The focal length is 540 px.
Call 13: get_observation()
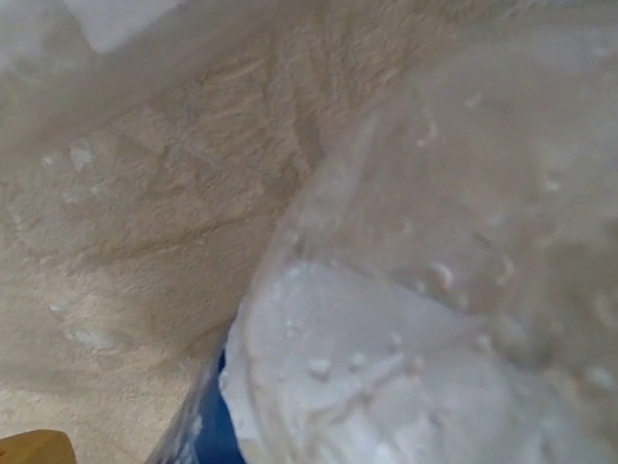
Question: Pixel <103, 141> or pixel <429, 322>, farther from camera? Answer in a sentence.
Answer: Pixel <103, 141> is deeper.

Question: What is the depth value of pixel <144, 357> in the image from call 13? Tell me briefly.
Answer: Estimated at 4.0 inches.

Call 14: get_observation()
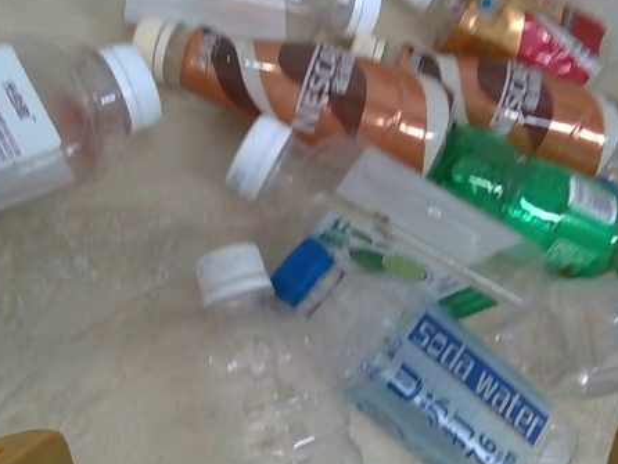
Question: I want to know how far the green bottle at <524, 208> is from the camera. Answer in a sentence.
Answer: It's about 11.0 inches away.

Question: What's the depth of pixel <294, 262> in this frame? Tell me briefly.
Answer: Maybe 9.9 inches.

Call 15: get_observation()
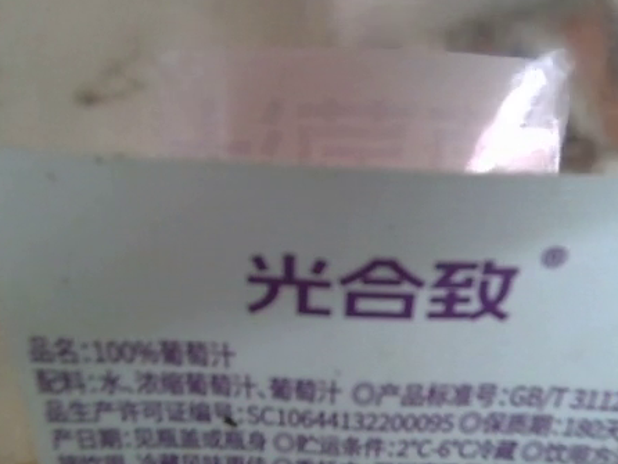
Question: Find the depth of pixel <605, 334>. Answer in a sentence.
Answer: It's roughly 1.6 inches from the lens.

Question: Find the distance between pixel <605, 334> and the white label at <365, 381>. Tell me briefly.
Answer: Estimated: 0.8 inches.

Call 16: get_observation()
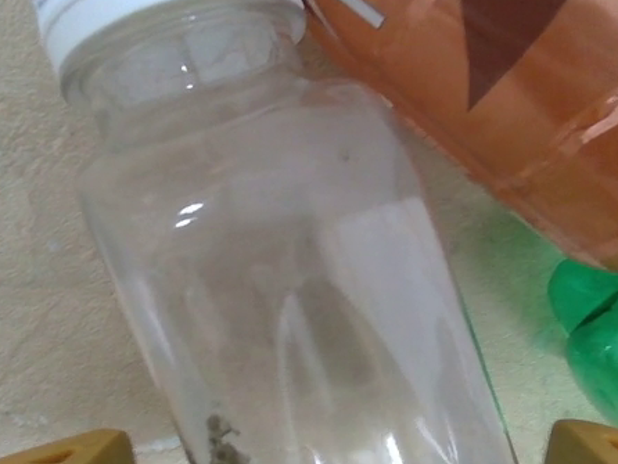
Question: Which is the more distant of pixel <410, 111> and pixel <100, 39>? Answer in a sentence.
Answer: I think pixel <410, 111>.

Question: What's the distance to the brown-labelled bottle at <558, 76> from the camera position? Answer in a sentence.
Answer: It's about 3.1 inches away.

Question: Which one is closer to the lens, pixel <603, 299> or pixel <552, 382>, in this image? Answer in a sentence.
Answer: That would be pixel <603, 299>.

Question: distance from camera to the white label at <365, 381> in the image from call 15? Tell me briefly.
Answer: Estimated at 1.8 inches.

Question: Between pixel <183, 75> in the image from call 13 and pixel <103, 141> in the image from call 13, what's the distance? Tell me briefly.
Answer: Approximately 0.7 inches.

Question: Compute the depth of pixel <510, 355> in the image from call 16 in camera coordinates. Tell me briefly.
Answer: Somewhere near 5.4 inches.

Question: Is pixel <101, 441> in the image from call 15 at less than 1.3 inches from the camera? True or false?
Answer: false

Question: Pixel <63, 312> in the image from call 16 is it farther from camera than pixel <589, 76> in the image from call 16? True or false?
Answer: true

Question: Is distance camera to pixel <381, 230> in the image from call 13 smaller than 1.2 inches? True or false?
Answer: false

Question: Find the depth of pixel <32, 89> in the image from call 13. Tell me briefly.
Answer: Somewhere near 3.3 inches.

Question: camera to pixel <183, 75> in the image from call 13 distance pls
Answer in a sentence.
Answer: I'd say 3.1 inches.

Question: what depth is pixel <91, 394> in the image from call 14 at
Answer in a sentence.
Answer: I'd estimate 9.6 inches.

